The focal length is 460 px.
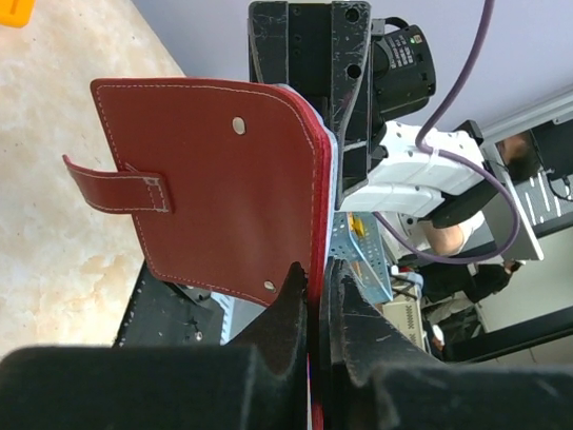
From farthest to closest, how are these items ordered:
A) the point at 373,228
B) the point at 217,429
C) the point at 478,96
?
the point at 373,228
the point at 478,96
the point at 217,429

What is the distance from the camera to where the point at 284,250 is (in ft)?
0.541

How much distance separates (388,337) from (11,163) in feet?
1.127

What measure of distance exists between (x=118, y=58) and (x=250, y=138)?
43.9 cm

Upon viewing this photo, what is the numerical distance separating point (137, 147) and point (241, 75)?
1.900 feet

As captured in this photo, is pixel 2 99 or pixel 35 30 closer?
pixel 2 99

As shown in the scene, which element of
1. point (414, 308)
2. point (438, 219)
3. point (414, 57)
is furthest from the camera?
point (414, 308)

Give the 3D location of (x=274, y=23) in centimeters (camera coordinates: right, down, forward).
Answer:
(-0.6, -10.4, 24.7)

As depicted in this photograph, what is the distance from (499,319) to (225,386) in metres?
4.610

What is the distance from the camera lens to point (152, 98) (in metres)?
0.179

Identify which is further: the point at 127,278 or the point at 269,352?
the point at 127,278

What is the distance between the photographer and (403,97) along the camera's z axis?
33.7cm

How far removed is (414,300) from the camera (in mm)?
3028

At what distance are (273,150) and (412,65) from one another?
0.726 feet

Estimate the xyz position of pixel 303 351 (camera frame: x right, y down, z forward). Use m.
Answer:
(0.003, 0.024, 0.080)

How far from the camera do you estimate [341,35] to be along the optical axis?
243 mm

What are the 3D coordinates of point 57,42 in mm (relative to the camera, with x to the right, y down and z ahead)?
(-215, -162, 442)

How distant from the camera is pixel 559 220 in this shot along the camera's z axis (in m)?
4.107

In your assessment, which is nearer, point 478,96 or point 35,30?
point 35,30

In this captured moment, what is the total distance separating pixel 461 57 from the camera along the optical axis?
0.702 meters

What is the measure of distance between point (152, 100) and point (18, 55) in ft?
0.939

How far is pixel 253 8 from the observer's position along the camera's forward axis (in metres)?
0.248

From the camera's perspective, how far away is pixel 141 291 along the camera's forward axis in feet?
1.351
